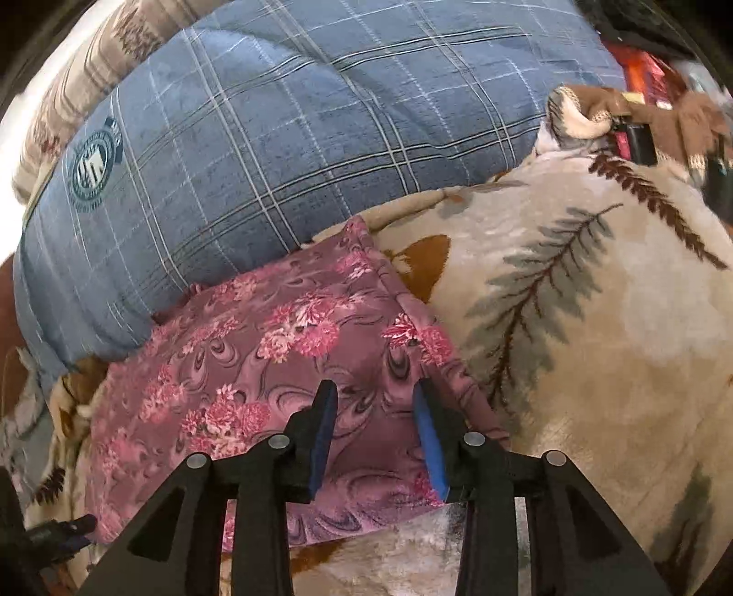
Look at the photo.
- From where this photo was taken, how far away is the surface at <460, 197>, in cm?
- around 27.4cm
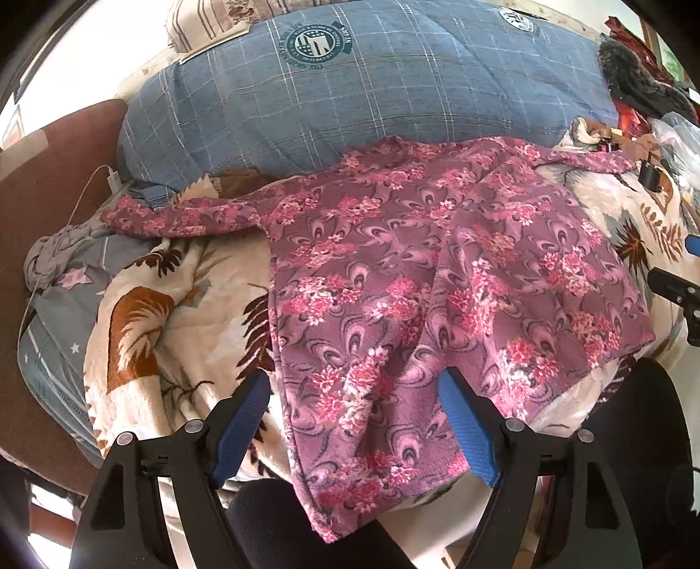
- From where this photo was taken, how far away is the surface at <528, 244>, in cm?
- around 25.8cm
